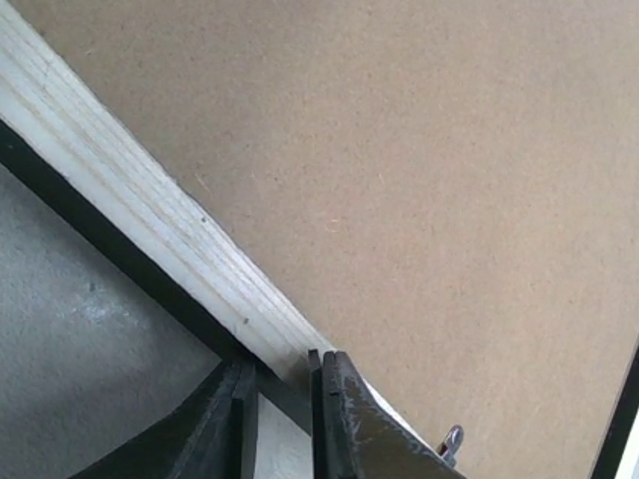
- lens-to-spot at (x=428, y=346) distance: 20 cm.
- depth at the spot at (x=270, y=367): 14 cm.
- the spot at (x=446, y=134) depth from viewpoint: 20 cm.
